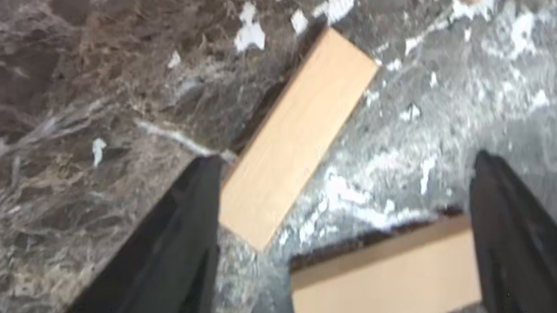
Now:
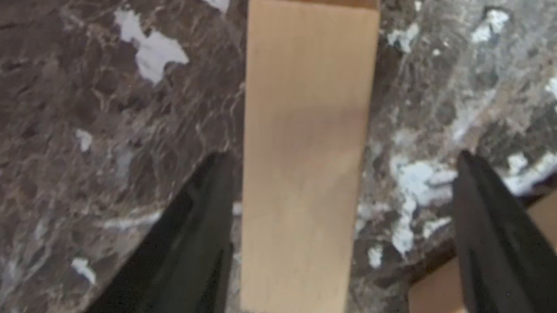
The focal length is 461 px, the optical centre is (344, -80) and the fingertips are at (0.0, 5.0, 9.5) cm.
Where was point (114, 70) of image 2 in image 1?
[222, 31]
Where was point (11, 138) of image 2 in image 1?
[133, 35]
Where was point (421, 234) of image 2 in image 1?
[318, 232]
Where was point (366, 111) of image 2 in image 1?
[339, 128]
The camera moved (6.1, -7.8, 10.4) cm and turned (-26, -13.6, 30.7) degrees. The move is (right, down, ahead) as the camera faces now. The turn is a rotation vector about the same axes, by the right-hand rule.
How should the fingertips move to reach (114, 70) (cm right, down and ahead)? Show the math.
Same point in image 1: (222, 31)
Lens distortion: small
With the camera's turn undone = (222, 31) rotated by (26, 13.6, -30.7) degrees = (348, -157)
Shift in x = 348 − 114 = 234 px
Pixels from centre = 348 − 344 = 4 px
Depth = (focal length × move right − pixels from centre × move ahead) / shift = (461 × 6.1 − 4 × 10.4) / 234 = (2812.1 − 41.6) / 234 = 2770.5 / 234 = 11.8 cm
Right of the camera ≈ -5.9 cm
Down from the camera ≈ 3.6 cm
Offset = (right, down, depth) − fingertips = (-5.9, 3.6, 11.8) − (0.0, 5.0, 9.5) = (-5.9, -1.4, 2.3) cm
Would closing now pinch that exact spot? no
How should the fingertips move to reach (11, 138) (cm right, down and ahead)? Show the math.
Same point in image 1: (133, 35)
Lens distortion: small
With the camera's turn undone = (133, 35) rotated by (26, 13.6, -30.7) degrees = (283, -115)
Shift in x = 283 − 11 = 272 px
Pixels from centre = 283 − 344 = -61 px
Depth = (focal length × move right − pixels from centre × move ahead) / shift = (461 × 6.1 − (-61) × 10.4) / 272 = (2812.1 − (-634.4)) / 272 = 3446.5 / 272 = 12.7 cm
Right of the camera ≈ -9.2 cm
Down from the camera ≈ 5.6 cm
Offset = (right, down, depth) − fingertips = (-9.2, 5.6, 12.7) − (0.0, 5.0, 9.5) = (-9.2, 0.6, 3.2) cm
Would closing now pinch that exact spot? no
